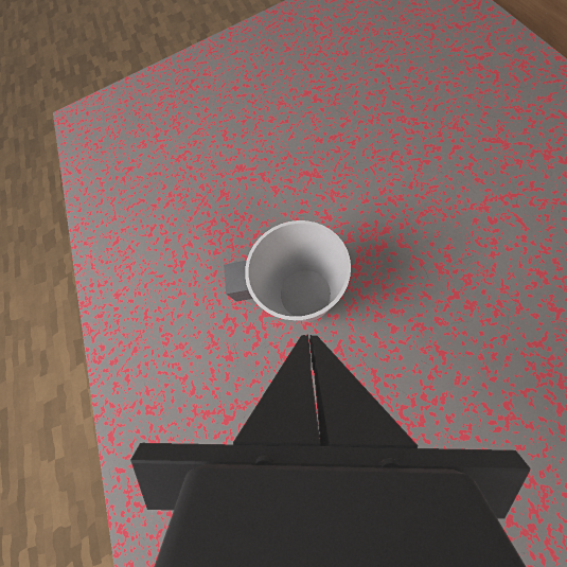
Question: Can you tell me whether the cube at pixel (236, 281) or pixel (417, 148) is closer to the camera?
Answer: cube at pixel (236, 281)

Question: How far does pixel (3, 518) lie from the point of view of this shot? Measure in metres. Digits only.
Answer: 1.04

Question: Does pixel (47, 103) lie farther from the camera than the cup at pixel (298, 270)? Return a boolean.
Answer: true

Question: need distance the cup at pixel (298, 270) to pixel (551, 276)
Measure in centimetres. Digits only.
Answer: 26

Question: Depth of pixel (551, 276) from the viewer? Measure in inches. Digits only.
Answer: 11

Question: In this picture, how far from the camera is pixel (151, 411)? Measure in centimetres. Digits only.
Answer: 29

